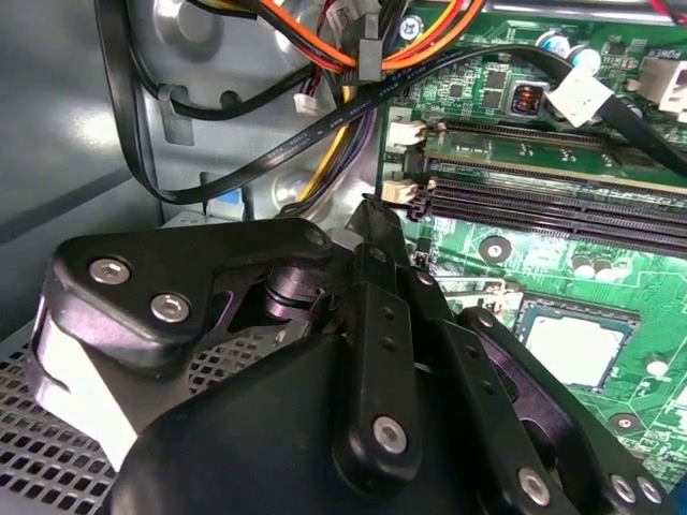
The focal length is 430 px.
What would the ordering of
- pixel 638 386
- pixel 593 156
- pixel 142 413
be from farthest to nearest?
pixel 638 386, pixel 593 156, pixel 142 413

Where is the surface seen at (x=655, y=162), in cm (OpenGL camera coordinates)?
(8.7, 2.6, -11.7)

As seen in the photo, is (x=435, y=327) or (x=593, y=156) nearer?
(x=435, y=327)

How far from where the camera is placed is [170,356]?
0.07 meters

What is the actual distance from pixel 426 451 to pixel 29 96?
156mm

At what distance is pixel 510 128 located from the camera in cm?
13.8

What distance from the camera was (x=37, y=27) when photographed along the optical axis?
13.3 cm

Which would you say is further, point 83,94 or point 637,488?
point 83,94

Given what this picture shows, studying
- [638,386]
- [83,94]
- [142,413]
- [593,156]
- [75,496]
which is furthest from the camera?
[638,386]

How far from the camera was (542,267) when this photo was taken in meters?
0.17

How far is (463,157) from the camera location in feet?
0.38

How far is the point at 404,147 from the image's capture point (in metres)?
0.16

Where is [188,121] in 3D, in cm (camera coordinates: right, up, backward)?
(-6.8, 5.9, -18.6)

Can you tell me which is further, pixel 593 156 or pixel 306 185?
pixel 306 185

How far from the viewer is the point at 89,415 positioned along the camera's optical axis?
0.07 m

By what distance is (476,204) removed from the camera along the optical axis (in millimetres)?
155

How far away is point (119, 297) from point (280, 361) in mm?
29

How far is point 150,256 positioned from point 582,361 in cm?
16.8

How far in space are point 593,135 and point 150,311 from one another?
0.14 metres

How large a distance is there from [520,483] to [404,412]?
2.0 cm

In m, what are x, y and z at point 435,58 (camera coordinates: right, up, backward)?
(0.027, 0.058, -0.125)

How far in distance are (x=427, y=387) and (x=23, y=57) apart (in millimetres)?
153

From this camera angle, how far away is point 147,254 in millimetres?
78
